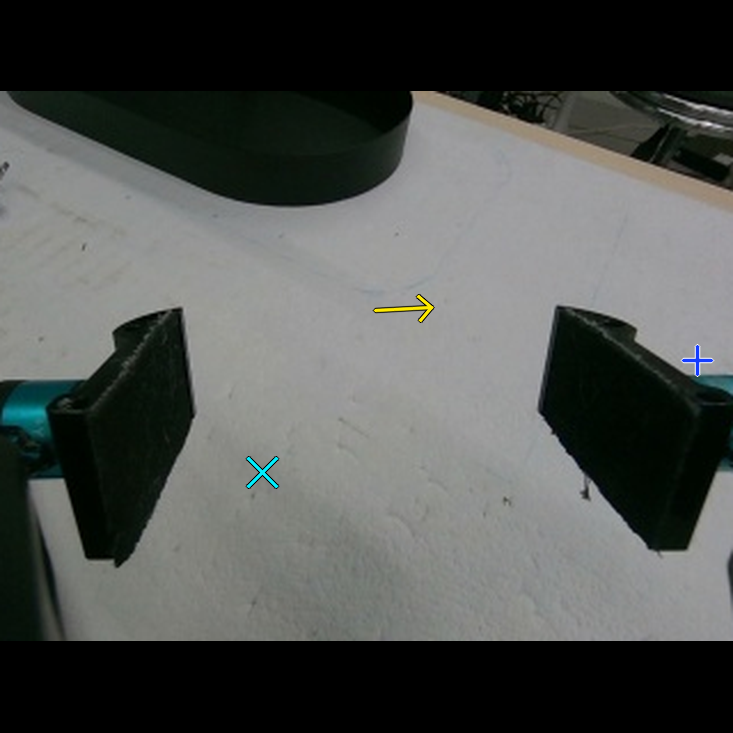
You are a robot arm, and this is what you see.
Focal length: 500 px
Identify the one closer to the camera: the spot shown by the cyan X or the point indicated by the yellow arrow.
The spot shown by the cyan X
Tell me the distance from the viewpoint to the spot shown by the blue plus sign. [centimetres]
Roughly 22.0 cm
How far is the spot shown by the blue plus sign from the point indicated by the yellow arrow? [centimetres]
Roughly 11.3 cm
